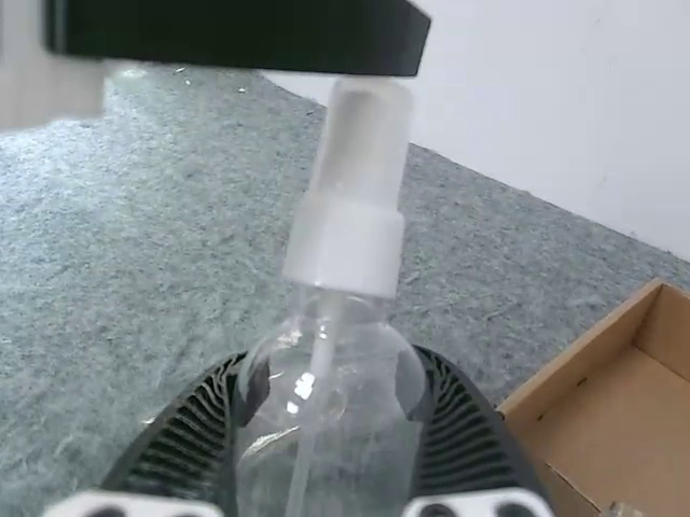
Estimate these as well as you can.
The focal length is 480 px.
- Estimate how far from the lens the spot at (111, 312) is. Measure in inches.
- Estimated at 11.2 inches.
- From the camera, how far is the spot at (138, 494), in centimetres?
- Maybe 7.7 centimetres.
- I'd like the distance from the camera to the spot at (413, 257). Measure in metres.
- The depth is 0.363 metres.
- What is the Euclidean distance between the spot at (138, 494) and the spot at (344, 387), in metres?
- Somewhere around 0.046 metres.
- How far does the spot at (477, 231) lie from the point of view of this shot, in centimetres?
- 39.9 centimetres.
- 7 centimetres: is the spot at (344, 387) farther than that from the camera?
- yes
